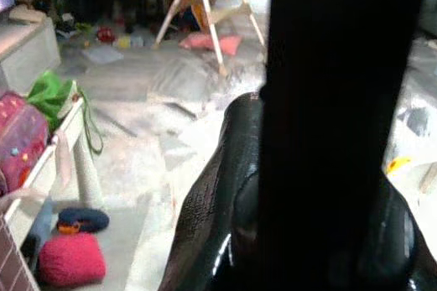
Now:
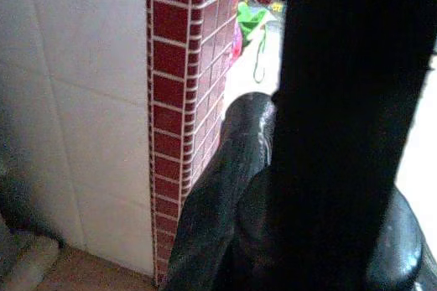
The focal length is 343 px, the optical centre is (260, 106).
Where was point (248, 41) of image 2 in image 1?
[61, 118]
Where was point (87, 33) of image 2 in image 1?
out of view
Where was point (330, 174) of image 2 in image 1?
on the gripper
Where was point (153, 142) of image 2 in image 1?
out of view
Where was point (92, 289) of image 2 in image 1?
out of view
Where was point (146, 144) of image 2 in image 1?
out of view
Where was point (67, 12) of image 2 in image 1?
out of view
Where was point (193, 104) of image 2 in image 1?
out of view
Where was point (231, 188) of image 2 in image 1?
on the gripper
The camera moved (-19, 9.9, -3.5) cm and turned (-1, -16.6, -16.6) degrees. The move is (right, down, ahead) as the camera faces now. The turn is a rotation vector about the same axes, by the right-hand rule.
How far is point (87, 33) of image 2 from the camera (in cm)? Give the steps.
Same point in image 1: out of view, so can't triangulate
Depth ≈ 47.4 cm
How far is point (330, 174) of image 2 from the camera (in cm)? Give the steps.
Same point in image 1: it moves with the camera, so can't triangulate
Depth ≈ 5.2 cm
